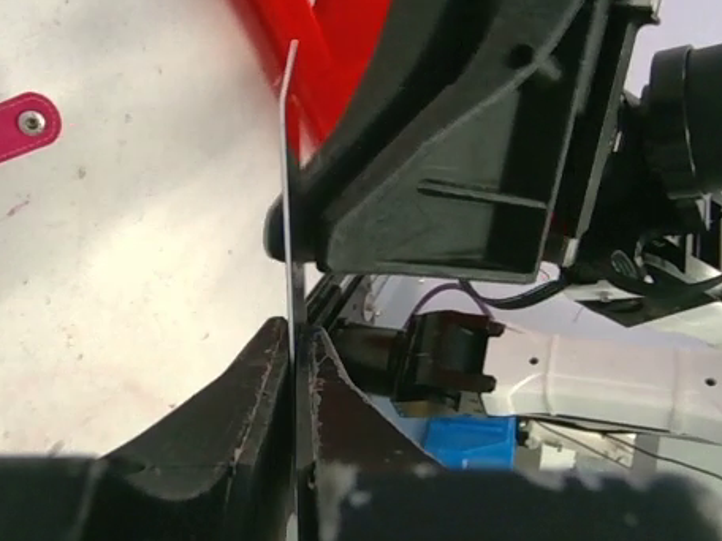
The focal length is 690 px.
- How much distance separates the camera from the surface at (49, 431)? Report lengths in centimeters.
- Approx. 31.2 cm
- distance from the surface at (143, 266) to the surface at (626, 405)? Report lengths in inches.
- Approx. 13.9 in
